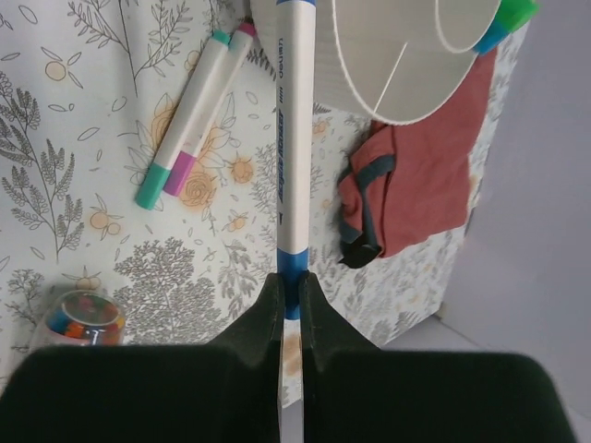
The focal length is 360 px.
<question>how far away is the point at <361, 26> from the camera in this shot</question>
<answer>211 mm.</answer>
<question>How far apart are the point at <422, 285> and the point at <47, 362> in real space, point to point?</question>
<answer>603 mm.</answer>
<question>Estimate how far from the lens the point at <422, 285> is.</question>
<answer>585 mm.</answer>
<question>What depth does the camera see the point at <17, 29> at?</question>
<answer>171 mm.</answer>
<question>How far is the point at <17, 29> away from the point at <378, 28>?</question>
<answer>183 mm.</answer>
